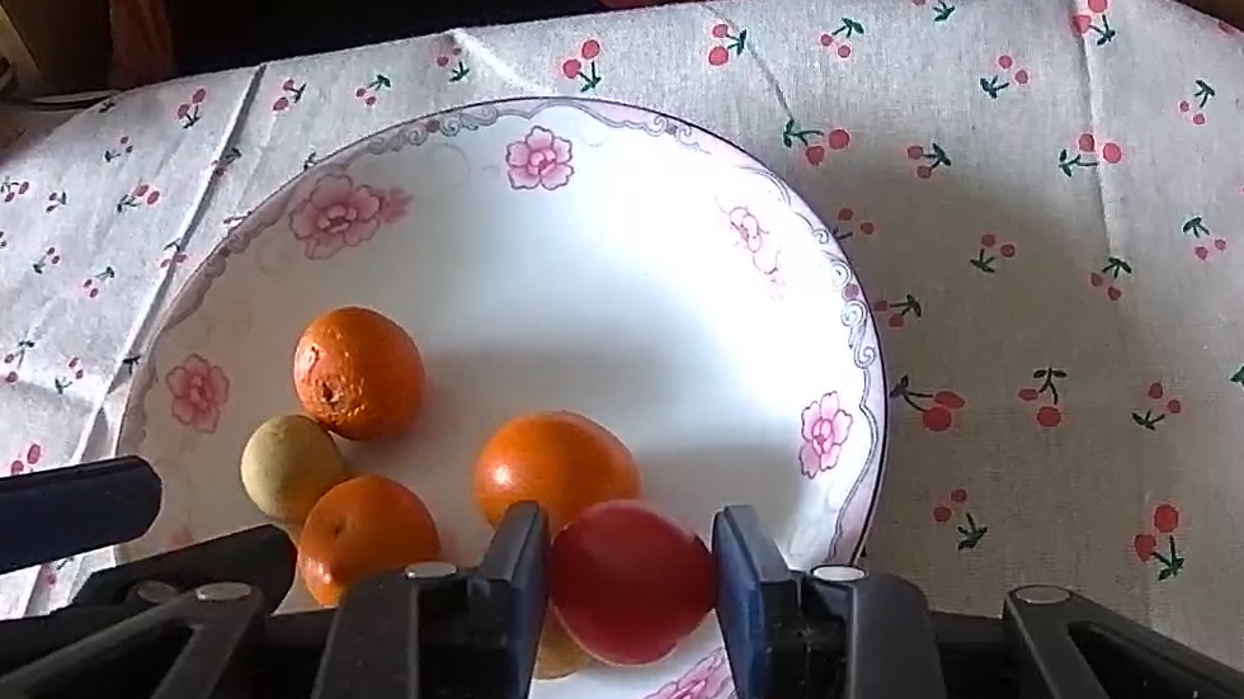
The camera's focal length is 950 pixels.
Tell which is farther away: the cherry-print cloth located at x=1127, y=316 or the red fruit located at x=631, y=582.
The more distant is the cherry-print cloth.
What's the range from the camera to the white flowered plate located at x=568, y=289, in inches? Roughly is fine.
10 inches or so.
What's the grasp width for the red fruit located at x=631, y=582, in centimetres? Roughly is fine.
Close to 2 centimetres.
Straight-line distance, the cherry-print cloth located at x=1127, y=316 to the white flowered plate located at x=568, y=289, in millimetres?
roughly 148 millimetres
